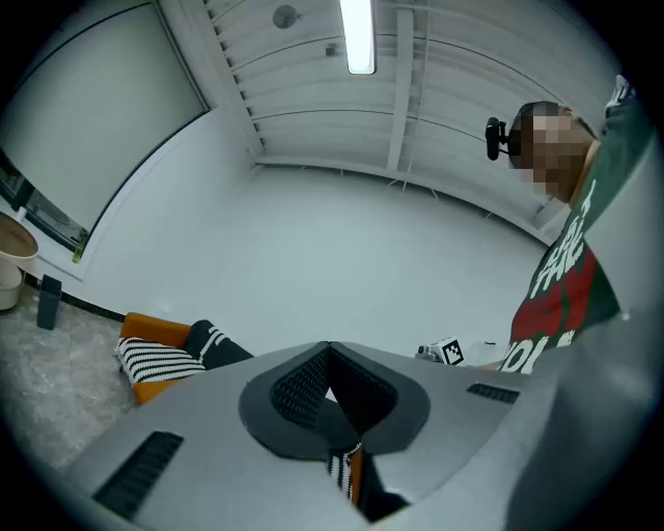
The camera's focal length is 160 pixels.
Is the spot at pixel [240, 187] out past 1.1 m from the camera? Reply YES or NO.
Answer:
YES
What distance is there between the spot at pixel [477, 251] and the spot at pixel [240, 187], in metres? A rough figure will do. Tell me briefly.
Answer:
I get 2.9 m.
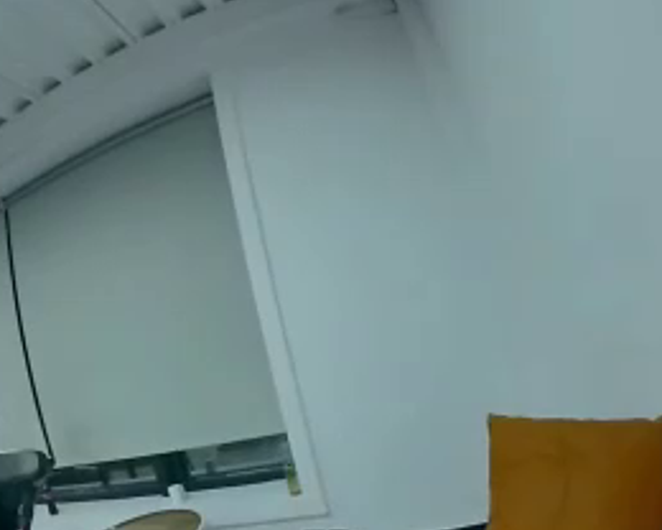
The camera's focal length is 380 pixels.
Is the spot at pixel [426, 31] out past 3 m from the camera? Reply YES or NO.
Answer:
NO
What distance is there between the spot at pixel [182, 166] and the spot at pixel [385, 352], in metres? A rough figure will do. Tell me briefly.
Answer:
I get 1.4 m.
